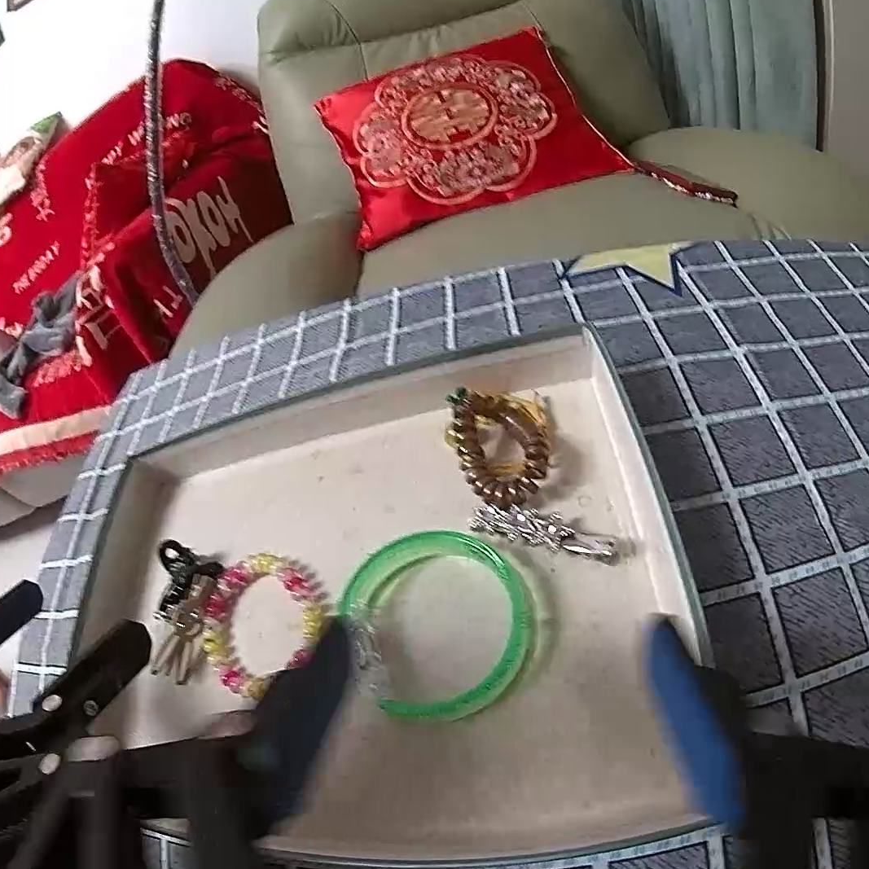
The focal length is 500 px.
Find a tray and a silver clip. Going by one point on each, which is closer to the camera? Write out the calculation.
Tray: pixel (568, 765), depth: about 15.3 cm
Silver clip: pixel (518, 523), depth: about 20.3 cm
Compare the depths: 15.3 < 20.3
Closer to the camera: tray
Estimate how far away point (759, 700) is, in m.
0.151
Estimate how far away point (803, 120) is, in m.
0.557
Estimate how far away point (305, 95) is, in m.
0.668
